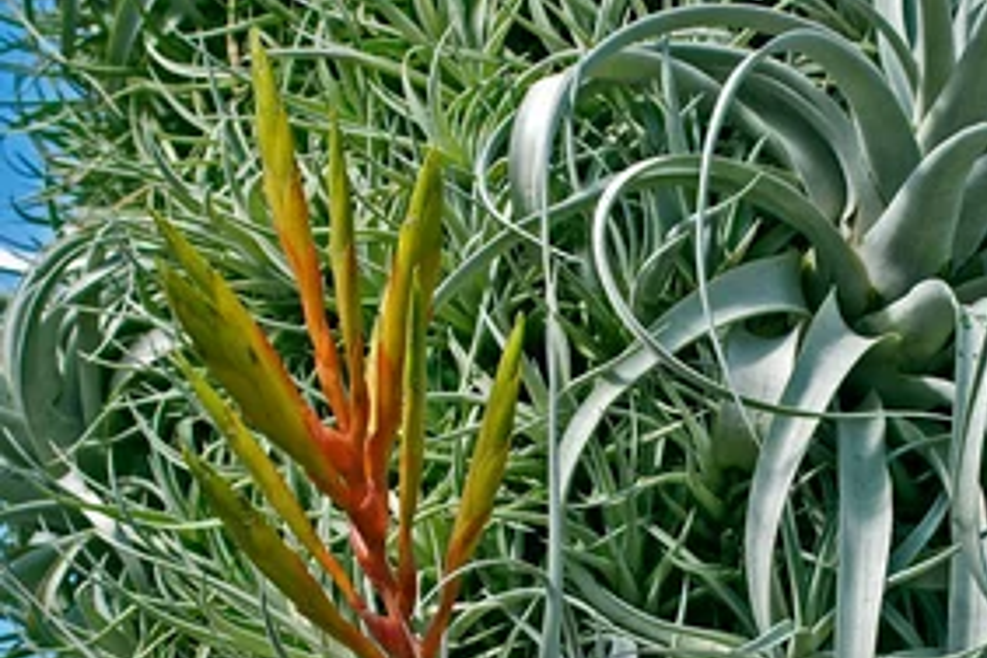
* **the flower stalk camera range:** 3.7 ft.
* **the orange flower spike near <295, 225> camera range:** 3.7 ft.
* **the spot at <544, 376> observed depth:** 4.5 ft.
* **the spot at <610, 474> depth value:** 4.4 ft.
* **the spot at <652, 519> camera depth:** 4.5 ft.
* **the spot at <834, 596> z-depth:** 4.4 ft.
